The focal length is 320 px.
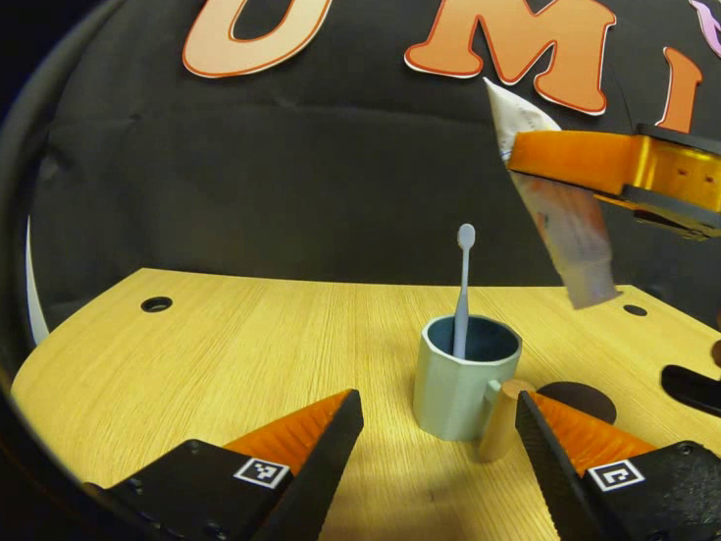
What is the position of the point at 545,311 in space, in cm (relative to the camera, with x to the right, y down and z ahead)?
(32.0, 8.6, 47.6)

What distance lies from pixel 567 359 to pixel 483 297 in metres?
0.224

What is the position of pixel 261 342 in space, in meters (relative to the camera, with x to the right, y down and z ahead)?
(-0.127, 0.099, 0.370)

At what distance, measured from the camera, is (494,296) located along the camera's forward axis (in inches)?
21.33

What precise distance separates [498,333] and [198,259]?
531 millimetres

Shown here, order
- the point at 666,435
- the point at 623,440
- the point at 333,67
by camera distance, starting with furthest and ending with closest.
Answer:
the point at 333,67
the point at 666,435
the point at 623,440

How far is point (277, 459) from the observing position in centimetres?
8.6

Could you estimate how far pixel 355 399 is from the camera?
14.3 cm

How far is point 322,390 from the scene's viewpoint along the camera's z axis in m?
0.296

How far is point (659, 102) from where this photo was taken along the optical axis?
1.108ft

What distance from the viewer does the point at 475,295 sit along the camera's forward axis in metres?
0.545

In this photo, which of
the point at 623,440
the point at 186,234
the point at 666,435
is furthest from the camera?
the point at 186,234

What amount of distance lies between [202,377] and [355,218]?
1.174ft

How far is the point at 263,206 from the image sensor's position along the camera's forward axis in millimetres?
501

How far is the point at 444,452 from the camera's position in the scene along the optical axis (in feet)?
0.703

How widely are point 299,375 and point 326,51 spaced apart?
50.5cm

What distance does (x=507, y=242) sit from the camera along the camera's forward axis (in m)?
0.537

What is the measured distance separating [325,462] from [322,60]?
1.737 feet

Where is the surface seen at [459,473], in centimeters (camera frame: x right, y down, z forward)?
(6.4, 18.4, 19.0)

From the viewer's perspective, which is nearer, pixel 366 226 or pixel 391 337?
pixel 391 337

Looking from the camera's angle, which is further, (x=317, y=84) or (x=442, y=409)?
(x=317, y=84)

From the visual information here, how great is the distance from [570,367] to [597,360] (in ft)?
0.182

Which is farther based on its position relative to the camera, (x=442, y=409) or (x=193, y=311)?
(x=193, y=311)
